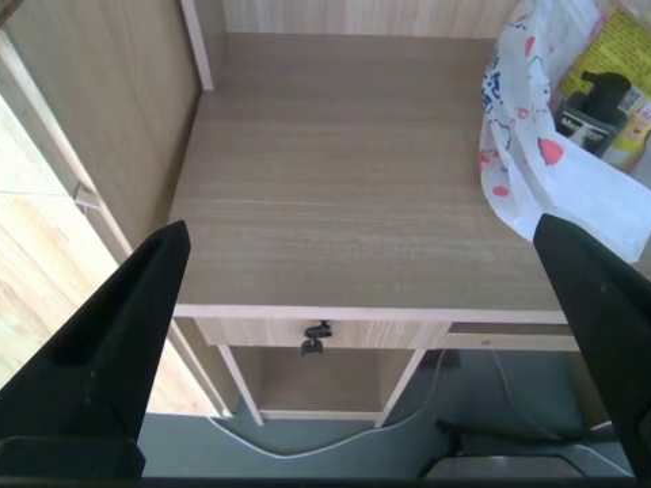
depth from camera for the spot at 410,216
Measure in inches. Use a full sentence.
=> Looking through the camera, the spot at 410,216 is about 19.3 in away.
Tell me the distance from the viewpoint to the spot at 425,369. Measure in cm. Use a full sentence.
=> The camera sees the spot at 425,369 at a depth of 109.7 cm.
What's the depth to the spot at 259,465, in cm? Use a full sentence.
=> The spot at 259,465 appears at a camera distance of 96.1 cm.
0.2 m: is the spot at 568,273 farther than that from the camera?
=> Nope.
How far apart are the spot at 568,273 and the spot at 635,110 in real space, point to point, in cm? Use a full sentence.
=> The vector from the spot at 568,273 to the spot at 635,110 has a length of 46.8 cm.
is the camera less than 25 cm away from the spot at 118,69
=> Nope.
